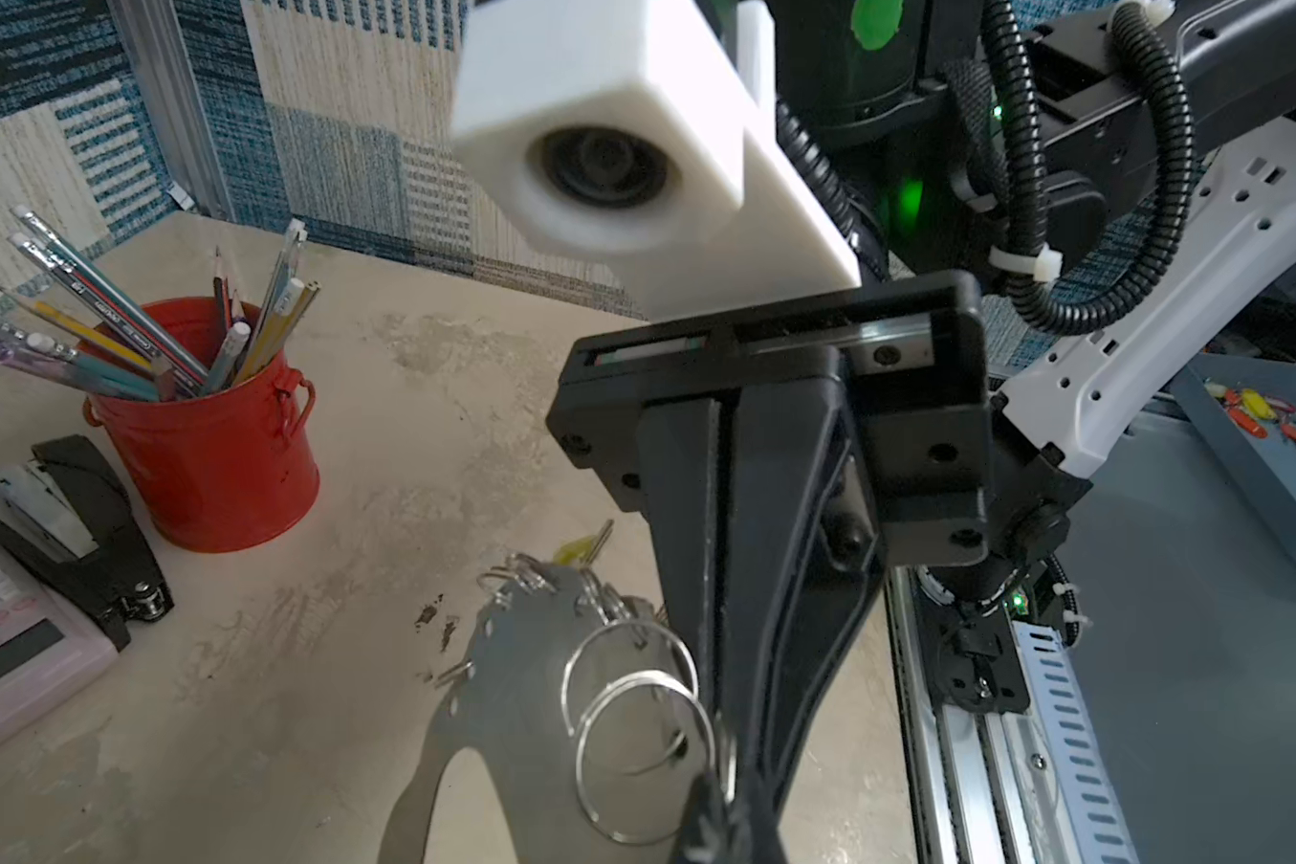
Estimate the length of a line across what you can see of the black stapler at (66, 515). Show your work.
Actual size: about 7.2 cm
Edges: (26, 569), (107, 464)
Size in pixels = sqrt((107 - 26)^2 + (569 - 464)^2) = 133 px
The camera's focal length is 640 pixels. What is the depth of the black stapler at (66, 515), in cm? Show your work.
Depth = focal length * actual size / size in pixels = 640 * 7.2 / 133 = 34.6 cm
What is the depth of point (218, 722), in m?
0.337
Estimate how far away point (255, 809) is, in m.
0.314
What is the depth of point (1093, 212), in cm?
21.3
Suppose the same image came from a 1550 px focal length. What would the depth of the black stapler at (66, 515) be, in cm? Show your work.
Depth = focal length * actual size / size in pixels = 1550 * 7.2 / 133 = 83.9 cm
